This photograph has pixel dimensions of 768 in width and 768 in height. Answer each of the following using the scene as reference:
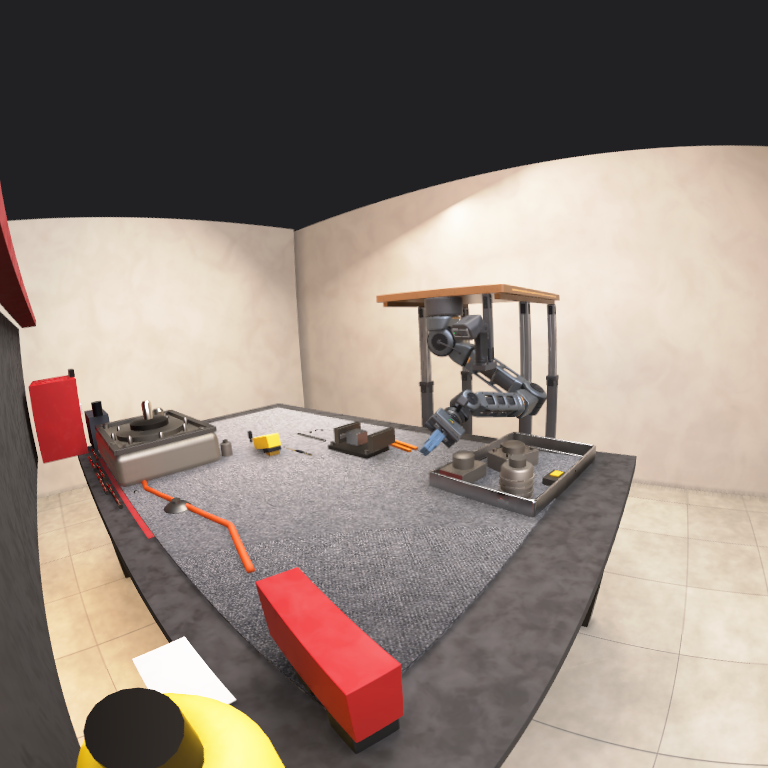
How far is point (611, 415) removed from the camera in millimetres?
2652

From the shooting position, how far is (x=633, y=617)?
1.251 metres

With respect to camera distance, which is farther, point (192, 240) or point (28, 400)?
point (192, 240)

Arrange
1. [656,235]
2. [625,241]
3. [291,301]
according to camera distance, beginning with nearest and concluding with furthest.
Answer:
1. [656,235]
2. [625,241]
3. [291,301]

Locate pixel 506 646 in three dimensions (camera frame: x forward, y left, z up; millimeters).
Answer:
(496, -195, -417)

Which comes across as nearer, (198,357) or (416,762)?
(416,762)

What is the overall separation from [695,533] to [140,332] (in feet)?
15.939

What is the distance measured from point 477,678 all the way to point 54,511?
140.05 inches

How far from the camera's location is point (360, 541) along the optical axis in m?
0.850

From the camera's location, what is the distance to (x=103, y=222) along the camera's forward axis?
2.860 meters

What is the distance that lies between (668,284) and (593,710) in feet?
8.685

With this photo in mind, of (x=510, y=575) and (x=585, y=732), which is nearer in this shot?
(x=510, y=575)

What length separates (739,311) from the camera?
1.869 m

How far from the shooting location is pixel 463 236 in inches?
128.10

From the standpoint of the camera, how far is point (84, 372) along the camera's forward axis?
289.6cm

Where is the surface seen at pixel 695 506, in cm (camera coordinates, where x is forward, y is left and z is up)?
(200.9, -219.1, -86.2)

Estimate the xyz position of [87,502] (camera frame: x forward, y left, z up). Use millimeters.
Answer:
(2577, 2589, -1035)

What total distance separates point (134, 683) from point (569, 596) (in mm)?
1613

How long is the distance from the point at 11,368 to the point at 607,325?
139.29 inches

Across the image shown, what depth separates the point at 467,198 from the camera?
10.340 feet

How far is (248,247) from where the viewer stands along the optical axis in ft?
13.753

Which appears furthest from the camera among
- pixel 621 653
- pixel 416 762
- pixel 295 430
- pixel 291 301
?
pixel 291 301

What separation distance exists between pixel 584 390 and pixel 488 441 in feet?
5.537
